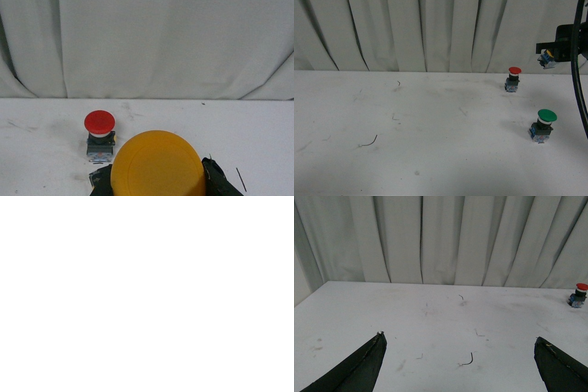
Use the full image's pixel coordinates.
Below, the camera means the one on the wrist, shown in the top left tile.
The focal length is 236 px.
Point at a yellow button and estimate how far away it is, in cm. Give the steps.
Location: (159, 182)
Endpoints: (111, 183), (204, 183)
Size in pixels = 204 - 111 = 93 px
True size ~ 3.4 cm
Depth = focal length * true size / size in pixels = 236 * 3.4 / 93 = 8.6 cm
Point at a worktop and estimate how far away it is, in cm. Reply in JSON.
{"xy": [11, 166], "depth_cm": 32.7}
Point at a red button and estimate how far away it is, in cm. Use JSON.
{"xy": [99, 131], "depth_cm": 29.0}
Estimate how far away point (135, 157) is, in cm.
8.8
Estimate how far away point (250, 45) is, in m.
0.34
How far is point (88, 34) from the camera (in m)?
0.30
